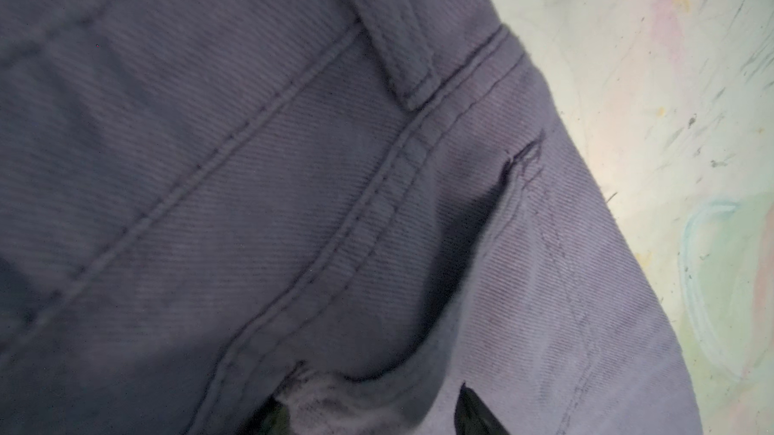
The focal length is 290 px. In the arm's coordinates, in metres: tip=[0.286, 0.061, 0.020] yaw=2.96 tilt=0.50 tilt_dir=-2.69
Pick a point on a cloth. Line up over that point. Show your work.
Cloth: at (286, 199)
Going straight down, the gripper lands at: (371, 376)
Offset right in the picture ≈ -0.025 m
Offset up in the picture ≈ 0.058 m
Picture right, in the arm's axes = (cos(yaw), sin(yaw)) = (cos(2.96), sin(2.96)) = (-0.984, 0.181)
Picture up, in the arm's axes = (-sin(yaw), cos(yaw)) = (-0.181, -0.984)
Move = offset right × picture right + offset up × picture up = -0.025 × (-0.984, 0.181) + 0.058 × (-0.181, -0.984) = (0.014, -0.062) m
Goal = tip + move = (0.286, 0.061) + (0.014, -0.062) = (0.300, -0.001) m
Distance to move = √(0.014² + (-0.062)²) = 0.064 m
Lined up already (within 0.02 m)? 0.064 ≥ 0.02, so no
